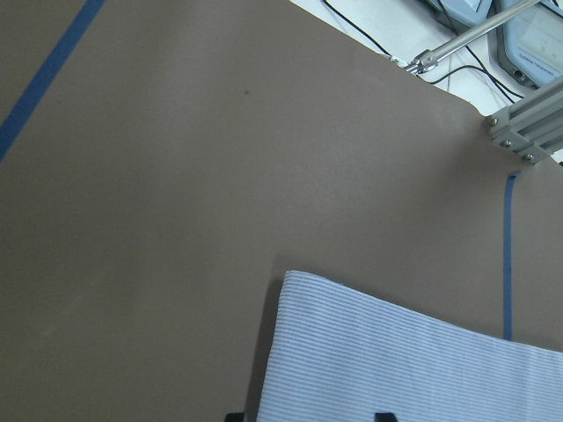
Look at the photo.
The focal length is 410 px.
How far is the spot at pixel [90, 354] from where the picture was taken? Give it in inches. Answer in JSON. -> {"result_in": 8.5}
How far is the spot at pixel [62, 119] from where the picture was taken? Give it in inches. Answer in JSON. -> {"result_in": 9.8}
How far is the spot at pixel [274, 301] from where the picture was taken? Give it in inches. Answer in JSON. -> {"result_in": 10.7}
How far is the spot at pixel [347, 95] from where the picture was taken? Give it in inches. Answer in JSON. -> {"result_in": 14.1}
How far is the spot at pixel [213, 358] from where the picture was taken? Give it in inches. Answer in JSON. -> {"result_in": 9.6}
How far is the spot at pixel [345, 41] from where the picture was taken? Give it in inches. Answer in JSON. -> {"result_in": 15.0}
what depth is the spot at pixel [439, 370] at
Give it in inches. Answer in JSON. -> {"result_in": 12.0}
